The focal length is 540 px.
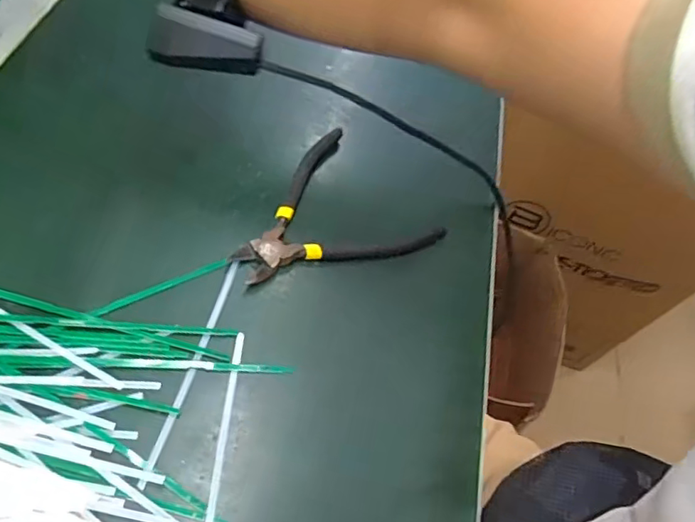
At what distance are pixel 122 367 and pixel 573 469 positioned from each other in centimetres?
38.5

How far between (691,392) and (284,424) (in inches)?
54.60

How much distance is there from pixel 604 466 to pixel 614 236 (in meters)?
0.533

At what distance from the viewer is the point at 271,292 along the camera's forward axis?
340 millimetres

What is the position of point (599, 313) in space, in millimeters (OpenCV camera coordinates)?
(456, 102, 1063)

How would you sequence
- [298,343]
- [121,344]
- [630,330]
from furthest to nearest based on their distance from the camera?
[630,330] > [298,343] > [121,344]

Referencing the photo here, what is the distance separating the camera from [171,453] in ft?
0.885

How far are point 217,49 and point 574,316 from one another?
93.0cm

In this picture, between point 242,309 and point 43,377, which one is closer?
point 43,377

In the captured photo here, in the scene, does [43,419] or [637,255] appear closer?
[43,419]

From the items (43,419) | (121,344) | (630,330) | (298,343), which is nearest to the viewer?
(43,419)

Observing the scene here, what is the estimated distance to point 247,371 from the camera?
0.306 m

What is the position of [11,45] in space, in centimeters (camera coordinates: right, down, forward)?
(-27.5, -17.5, 42.1)

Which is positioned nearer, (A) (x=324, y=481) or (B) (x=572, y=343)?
(A) (x=324, y=481)

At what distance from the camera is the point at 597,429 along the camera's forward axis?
1395 mm

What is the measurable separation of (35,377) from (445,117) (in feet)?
1.206

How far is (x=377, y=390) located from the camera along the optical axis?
1.053ft

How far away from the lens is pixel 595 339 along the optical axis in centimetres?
114.7

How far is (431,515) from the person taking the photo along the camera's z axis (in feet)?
0.945

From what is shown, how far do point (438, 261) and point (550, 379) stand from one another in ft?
1.698

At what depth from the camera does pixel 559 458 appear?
48.9 cm

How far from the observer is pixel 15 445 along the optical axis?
0.811ft

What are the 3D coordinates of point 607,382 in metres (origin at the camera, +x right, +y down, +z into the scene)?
(0.627, 0.304, 1.409)
